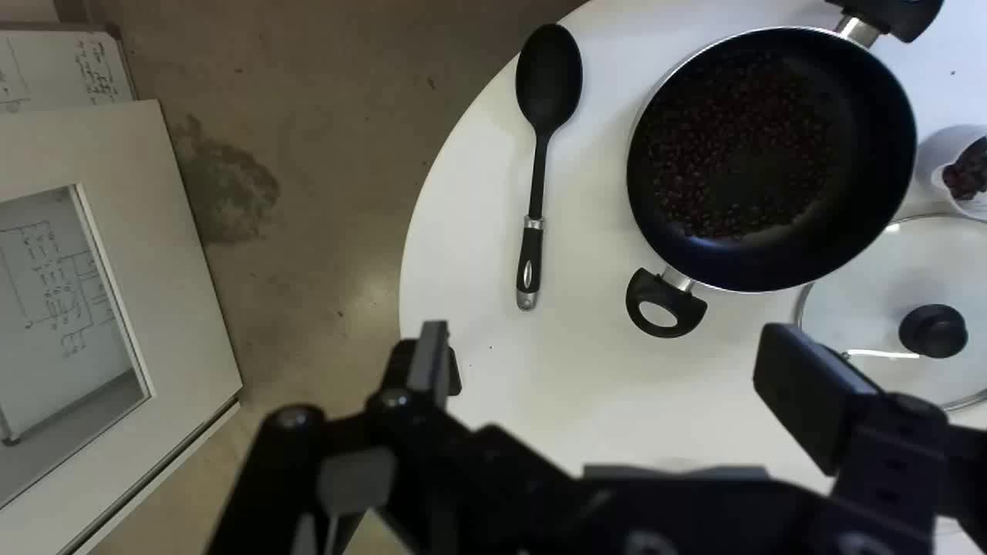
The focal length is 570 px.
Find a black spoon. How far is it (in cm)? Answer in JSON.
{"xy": [550, 60], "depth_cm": 60.3}
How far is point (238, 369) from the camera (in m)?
1.984
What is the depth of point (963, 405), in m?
0.668
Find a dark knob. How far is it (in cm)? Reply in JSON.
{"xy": [934, 336], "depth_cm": 60.1}
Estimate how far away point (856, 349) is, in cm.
67.1
